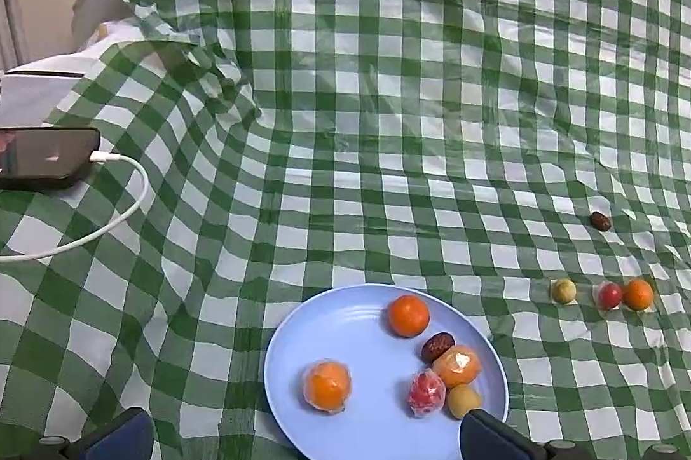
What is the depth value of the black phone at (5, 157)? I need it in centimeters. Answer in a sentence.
The black phone at (5, 157) lies at roughly 29.6 centimeters from the camera.
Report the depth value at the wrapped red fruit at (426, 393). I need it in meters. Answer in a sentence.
The wrapped red fruit at (426, 393) appears at a camera distance of 0.351 meters.
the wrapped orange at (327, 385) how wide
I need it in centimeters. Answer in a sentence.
The wrapped orange at (327, 385) is roughly 3.6 centimeters across.
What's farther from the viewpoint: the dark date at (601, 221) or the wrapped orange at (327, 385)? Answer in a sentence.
As for the dark date at (601, 221) and the wrapped orange at (327, 385), the farther away is the dark date.
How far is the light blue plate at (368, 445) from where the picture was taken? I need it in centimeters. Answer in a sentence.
The z-distance from the camera to the light blue plate at (368, 445) is 34.1 centimeters.
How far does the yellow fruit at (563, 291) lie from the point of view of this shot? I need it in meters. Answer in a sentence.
The camera sees the yellow fruit at (563, 291) at a depth of 0.455 meters.
